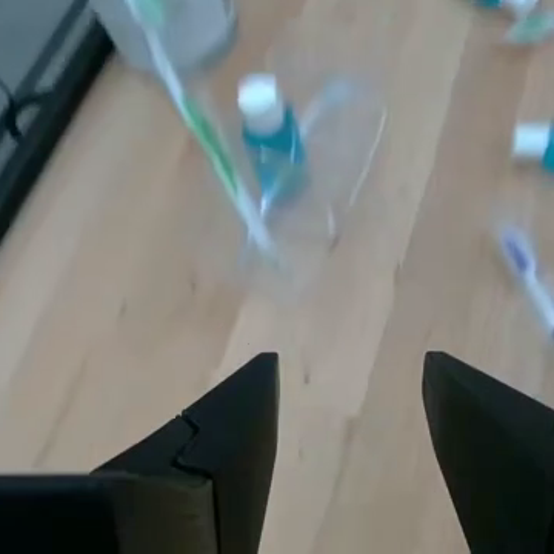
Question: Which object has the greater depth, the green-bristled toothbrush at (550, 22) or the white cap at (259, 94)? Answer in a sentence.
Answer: As for the green-bristled toothbrush at (550, 22) and the white cap at (259, 94), the farther away is the green-bristled toothbrush.

